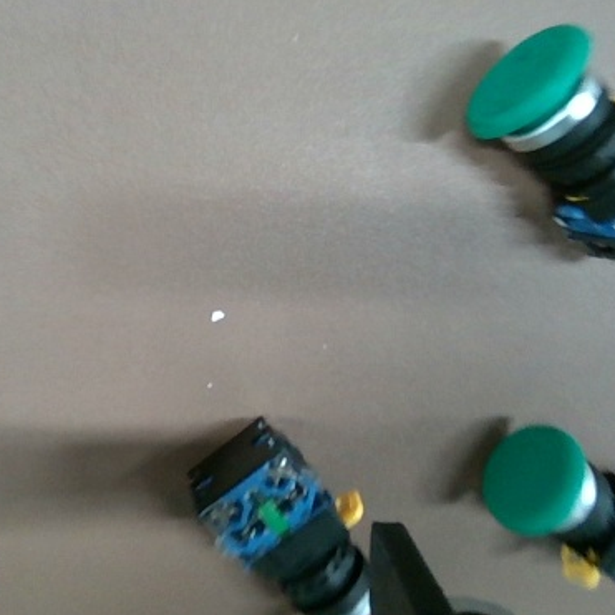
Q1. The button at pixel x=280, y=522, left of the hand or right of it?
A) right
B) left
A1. A

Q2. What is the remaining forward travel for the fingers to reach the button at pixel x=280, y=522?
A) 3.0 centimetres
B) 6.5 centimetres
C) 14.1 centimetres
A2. A

